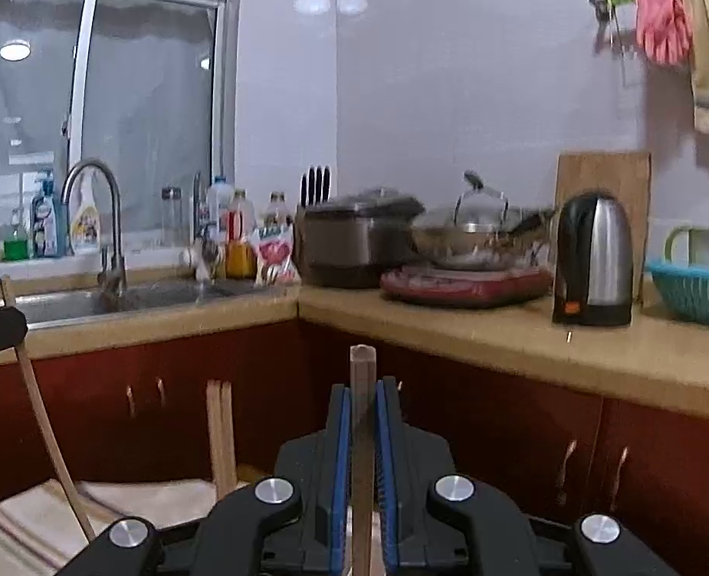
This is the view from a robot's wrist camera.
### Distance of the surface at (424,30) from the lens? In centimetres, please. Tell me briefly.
The distance from the camera to the surface at (424,30) is 143.0 centimetres.

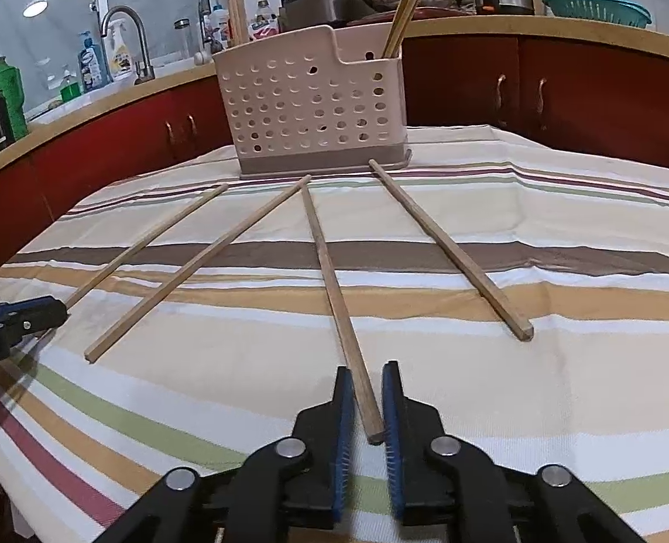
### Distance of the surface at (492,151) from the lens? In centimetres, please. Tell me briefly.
The distance from the camera to the surface at (492,151) is 33.6 centimetres.

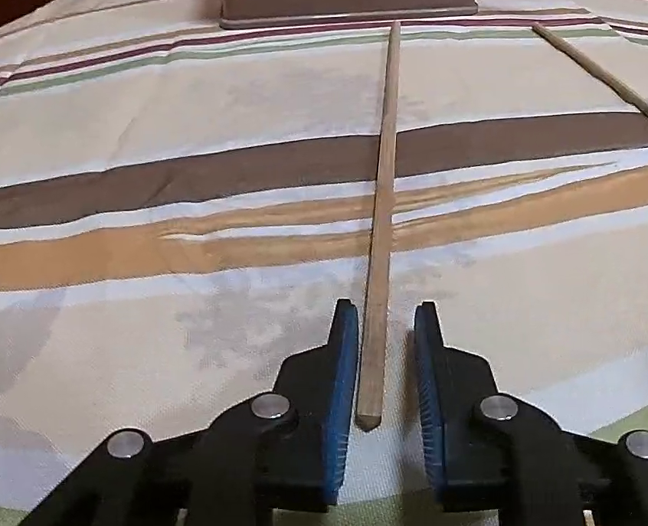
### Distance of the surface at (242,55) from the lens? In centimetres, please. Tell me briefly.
The distance from the camera to the surface at (242,55) is 25.5 centimetres.

